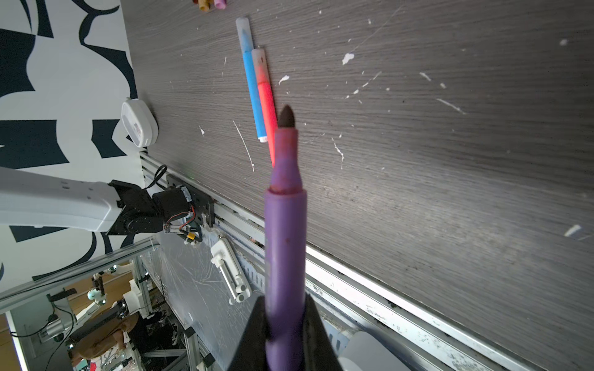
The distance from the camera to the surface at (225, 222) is 16 inches.
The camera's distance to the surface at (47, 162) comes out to 20 inches.
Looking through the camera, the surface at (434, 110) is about 6 inches away.
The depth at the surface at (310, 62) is 8 inches.
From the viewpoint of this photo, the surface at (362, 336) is 9 inches away.
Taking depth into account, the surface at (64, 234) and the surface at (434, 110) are 33 inches apart.
